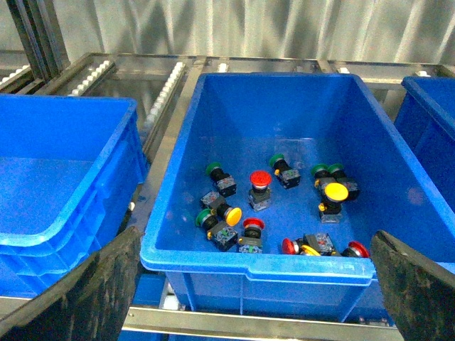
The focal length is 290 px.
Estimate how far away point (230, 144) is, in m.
0.727
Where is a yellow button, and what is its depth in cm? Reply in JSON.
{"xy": [335, 192], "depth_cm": 50.7}
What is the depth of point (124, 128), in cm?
46.7
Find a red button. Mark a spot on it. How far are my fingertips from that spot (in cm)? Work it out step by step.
Where the fingertips would meet: pixel (251, 234), depth ≈ 10.2 cm
Red button: pixel (259, 178), depth ≈ 51.8 cm
Forward = object depth − fingertip depth = 51.8 − 10.2 = 41.6 cm
Right of the fingertips ≈ 5.1 cm
Down from the fingertips ≈ -1.4 cm
Straight-line distance = √(forward² + right² + down²) = √(41.6² + 5.1² + (-1.4)²) = 41.9 cm
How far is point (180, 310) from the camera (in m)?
0.387
